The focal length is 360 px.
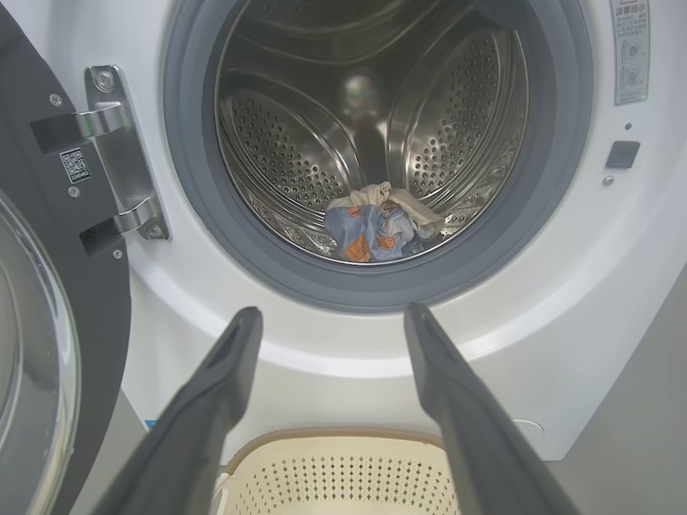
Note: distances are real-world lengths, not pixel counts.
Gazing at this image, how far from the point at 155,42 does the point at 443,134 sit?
42.8 cm

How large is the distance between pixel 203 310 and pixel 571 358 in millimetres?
385

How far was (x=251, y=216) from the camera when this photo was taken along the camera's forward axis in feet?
1.125

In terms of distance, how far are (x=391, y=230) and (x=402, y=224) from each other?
0.68 inches

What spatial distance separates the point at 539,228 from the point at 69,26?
1.258ft

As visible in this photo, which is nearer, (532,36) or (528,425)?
(532,36)

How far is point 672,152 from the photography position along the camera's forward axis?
0.856ft

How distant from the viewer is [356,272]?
38.8 cm

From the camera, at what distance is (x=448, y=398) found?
0.070m

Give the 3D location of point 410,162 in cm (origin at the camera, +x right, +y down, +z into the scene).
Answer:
(10.7, -15.3, 57.4)

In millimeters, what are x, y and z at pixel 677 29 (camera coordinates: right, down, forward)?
(222, -151, 221)

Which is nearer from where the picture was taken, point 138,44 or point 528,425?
point 138,44

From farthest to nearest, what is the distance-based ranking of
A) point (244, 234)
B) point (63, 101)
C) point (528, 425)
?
point (528, 425)
point (244, 234)
point (63, 101)

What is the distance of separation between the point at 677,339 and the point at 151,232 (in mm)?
974

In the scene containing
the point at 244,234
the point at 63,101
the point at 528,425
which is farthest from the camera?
the point at 528,425

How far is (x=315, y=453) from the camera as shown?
0.435 meters

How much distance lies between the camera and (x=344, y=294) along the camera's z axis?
359 millimetres

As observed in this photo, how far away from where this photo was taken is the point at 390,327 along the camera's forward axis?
37.8cm

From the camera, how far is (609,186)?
288 mm

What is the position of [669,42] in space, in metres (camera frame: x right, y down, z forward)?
(0.221, -0.146, 0.227)

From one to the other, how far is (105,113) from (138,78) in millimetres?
34

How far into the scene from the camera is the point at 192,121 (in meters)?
0.262
